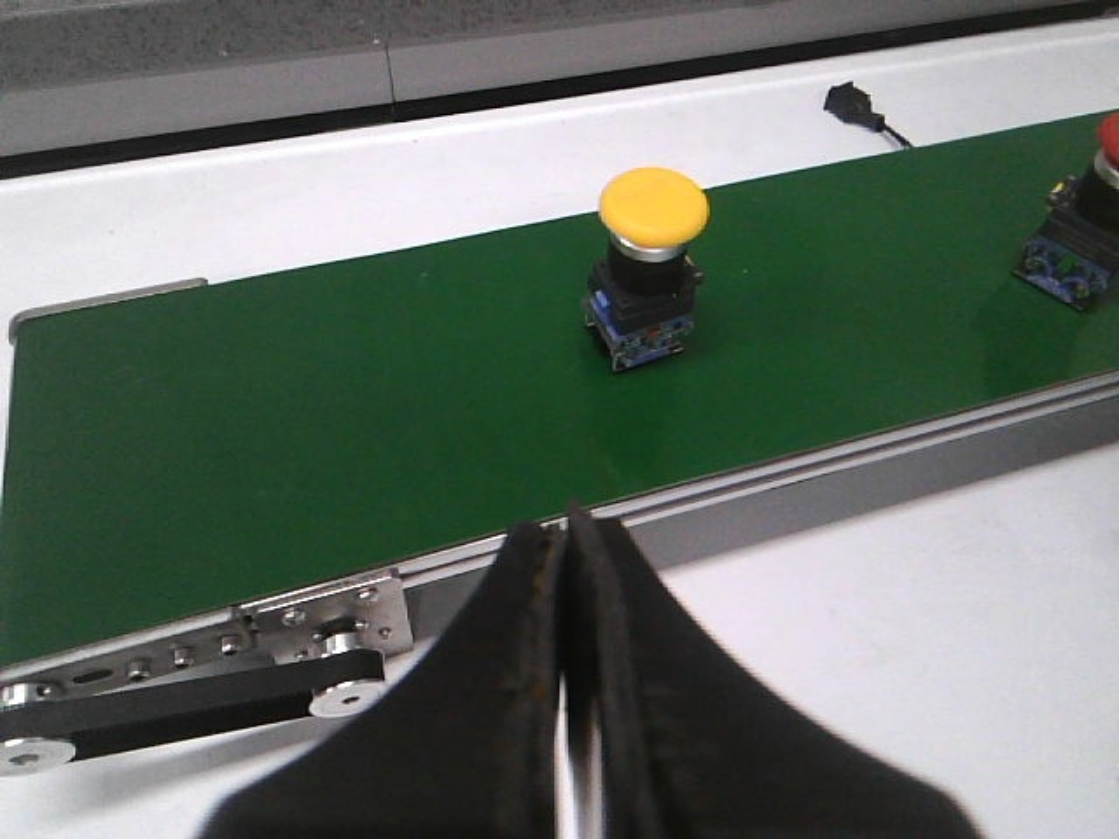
To fit around the yellow button, the fingers should spread 3.6 centimetres.
Looking through the camera, the yellow button is about 28.6 centimetres away.
